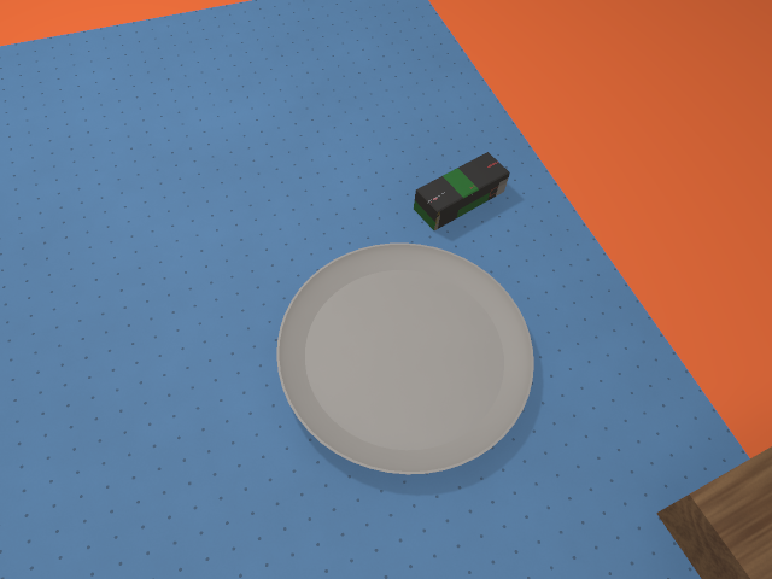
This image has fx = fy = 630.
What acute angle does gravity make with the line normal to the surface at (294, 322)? ~30°
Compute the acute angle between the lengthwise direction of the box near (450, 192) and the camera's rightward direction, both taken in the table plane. ~36°
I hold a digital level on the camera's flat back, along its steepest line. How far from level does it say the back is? ~33°
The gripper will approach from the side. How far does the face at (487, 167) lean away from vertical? ~90°
